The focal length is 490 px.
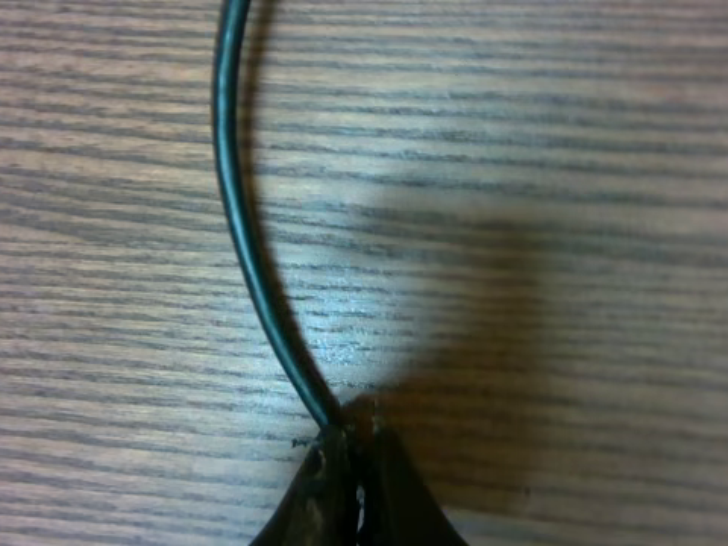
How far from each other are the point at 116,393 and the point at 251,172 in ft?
0.188

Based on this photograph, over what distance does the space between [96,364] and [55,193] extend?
4.0 cm

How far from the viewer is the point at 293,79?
0.103 m

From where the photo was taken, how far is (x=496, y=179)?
99 millimetres

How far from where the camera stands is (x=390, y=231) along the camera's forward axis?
10.2 cm

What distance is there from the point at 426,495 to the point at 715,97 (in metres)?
0.091

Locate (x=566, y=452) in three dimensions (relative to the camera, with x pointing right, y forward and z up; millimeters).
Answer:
(41, 98, -36)

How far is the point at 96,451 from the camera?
0.361ft

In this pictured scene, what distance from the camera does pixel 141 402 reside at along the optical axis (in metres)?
0.109

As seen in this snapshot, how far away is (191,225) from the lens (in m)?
0.107

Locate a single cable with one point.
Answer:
(241,228)

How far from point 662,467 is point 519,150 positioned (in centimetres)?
6.9

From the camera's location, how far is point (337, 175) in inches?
4.04

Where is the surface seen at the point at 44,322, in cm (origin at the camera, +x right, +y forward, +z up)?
(-7.2, 11.1, -1.1)

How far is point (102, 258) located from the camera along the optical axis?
0.109m
